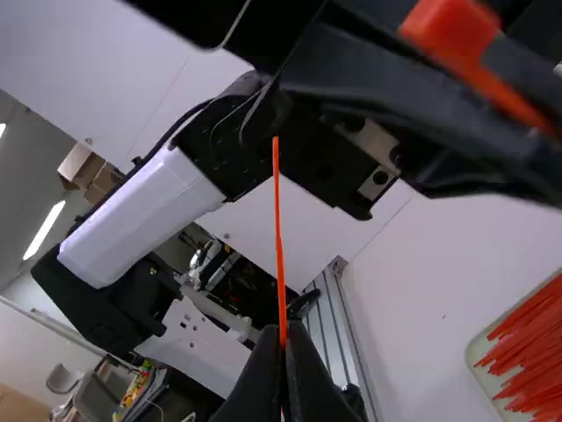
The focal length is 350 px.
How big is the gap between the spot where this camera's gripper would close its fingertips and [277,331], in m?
0.01

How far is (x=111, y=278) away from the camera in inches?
12.30

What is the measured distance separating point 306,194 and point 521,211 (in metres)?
0.44

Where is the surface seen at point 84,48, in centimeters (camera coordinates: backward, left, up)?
(-71.7, 41.6, 35.0)

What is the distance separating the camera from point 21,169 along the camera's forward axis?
3.08 metres

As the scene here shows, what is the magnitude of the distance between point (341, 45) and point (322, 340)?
0.71 meters

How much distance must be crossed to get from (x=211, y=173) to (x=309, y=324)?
0.66 meters

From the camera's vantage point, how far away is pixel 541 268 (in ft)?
1.52

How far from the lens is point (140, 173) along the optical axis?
0.26 metres

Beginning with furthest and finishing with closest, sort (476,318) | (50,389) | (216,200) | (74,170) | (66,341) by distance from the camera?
(66,341) > (50,389) > (74,170) > (476,318) > (216,200)

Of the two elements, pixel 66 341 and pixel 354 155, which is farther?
pixel 66 341

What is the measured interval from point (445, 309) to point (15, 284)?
15.732 ft

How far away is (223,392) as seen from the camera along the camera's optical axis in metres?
0.40

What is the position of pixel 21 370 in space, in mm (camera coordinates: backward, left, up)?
(-3091, 2361, -1407)

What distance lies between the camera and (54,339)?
11.157 ft

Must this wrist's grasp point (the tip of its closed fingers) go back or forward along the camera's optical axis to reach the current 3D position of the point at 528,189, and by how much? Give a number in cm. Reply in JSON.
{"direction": "back", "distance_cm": 3.9}

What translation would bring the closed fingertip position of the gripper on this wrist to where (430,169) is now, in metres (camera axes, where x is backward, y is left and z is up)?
(-0.008, -0.044, 0.049)

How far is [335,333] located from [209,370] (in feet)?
1.23

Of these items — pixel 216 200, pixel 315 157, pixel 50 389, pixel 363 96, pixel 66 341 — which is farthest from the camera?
pixel 66 341

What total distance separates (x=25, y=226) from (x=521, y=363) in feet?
15.11

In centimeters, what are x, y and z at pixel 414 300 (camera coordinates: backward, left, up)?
(-62.5, -24.2, -15.5)

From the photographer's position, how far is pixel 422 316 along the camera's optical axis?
585 millimetres

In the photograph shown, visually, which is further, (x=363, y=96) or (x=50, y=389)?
(x=50, y=389)

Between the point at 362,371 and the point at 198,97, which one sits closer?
the point at 362,371

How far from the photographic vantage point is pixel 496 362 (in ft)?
1.42

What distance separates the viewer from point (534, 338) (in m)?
0.41

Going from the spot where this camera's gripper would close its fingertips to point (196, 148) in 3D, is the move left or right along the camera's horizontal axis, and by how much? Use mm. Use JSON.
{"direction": "left", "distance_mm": 56}
